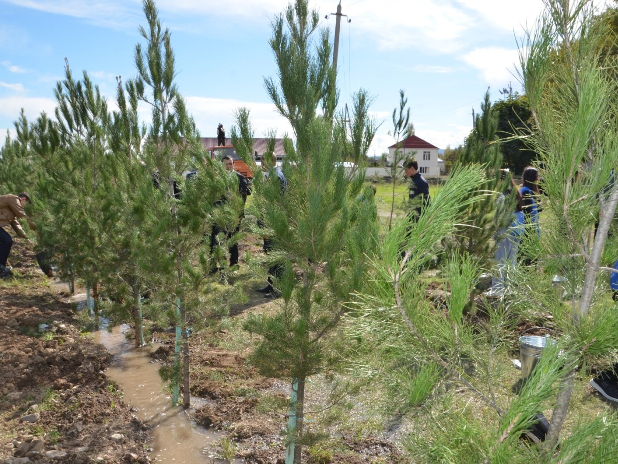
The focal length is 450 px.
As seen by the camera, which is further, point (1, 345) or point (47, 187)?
point (47, 187)

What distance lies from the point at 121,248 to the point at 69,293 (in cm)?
353

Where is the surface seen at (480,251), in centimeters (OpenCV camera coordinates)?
(211, 24, 560)

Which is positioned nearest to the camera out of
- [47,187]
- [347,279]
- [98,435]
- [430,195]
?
[430,195]

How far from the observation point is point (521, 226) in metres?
1.52

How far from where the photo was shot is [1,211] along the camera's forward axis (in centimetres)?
835

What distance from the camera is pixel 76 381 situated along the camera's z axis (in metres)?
4.75

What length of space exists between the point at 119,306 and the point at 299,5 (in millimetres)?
3703

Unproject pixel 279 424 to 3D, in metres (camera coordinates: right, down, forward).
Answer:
(-0.27, 1.73, 4.10)

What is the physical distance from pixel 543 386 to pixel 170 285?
3.52m

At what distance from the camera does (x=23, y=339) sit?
571 centimetres

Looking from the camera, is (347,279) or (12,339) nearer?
(347,279)

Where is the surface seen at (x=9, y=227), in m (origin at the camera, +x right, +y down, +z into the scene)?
(-8.60, -0.14, 13.03)

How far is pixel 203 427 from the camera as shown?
13.6 ft

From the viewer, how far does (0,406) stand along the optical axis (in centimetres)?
423

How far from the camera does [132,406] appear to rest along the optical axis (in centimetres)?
451

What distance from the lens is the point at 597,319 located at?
125 centimetres

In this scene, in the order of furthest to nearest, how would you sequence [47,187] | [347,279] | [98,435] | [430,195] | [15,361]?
[47,187], [15,361], [98,435], [347,279], [430,195]

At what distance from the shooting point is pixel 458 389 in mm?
1447

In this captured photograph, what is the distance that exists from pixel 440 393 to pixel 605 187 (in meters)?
0.77

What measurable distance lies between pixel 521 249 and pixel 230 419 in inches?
136

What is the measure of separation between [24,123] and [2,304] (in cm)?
816
